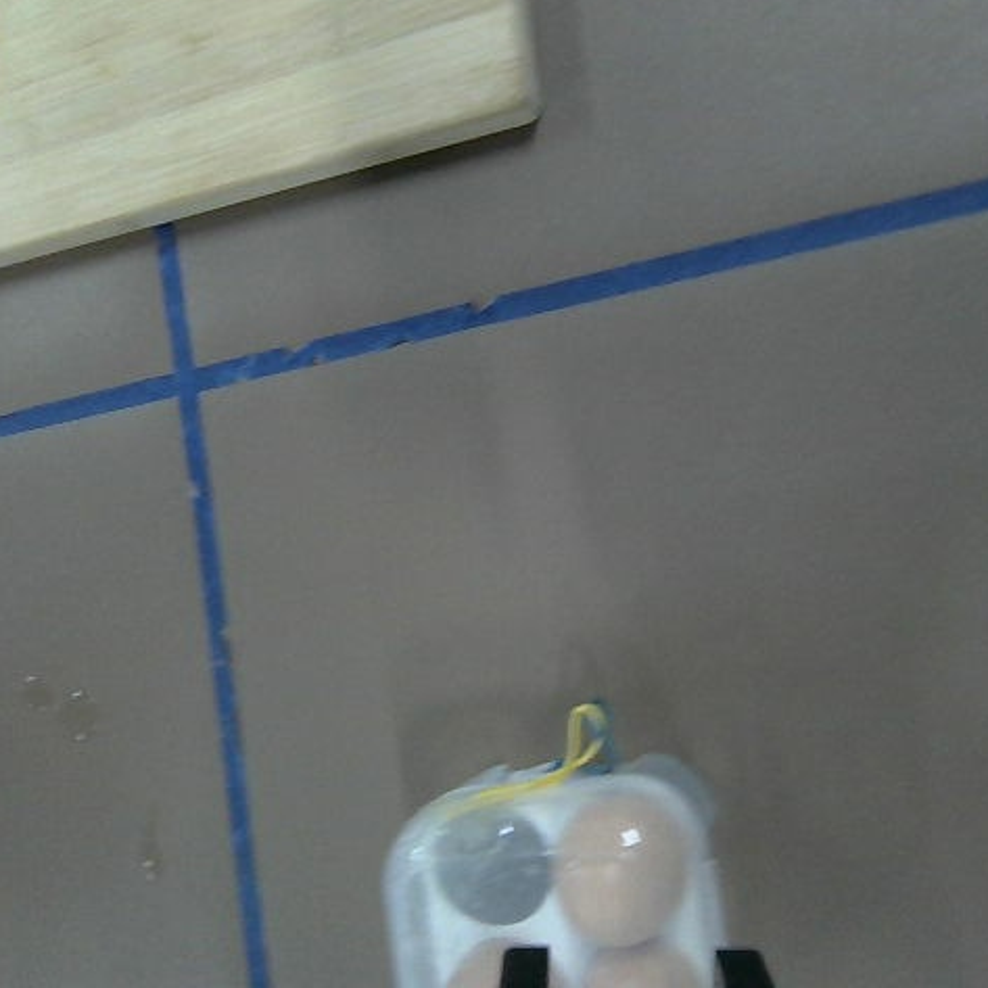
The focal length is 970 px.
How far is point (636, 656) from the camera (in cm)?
34.5
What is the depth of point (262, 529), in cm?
38.9
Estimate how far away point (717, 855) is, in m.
0.337
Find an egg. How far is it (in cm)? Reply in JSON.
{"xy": [623, 853], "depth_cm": 29.2}
